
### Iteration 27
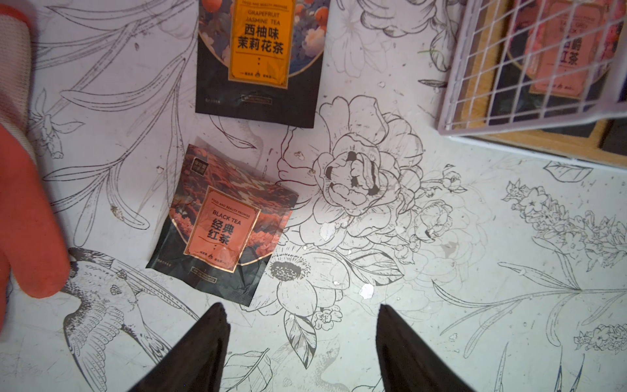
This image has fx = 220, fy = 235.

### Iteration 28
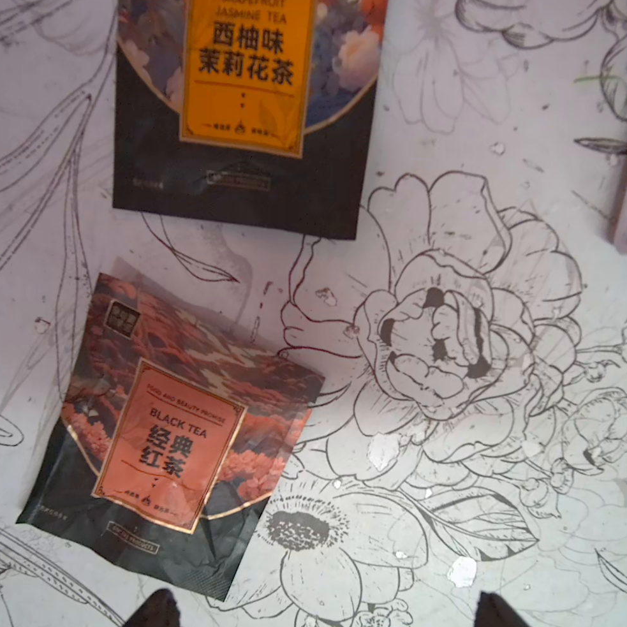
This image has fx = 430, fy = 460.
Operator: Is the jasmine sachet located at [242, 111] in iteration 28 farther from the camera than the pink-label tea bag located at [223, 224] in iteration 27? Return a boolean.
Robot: false
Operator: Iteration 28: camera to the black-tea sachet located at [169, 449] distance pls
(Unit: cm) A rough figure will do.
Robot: 15cm
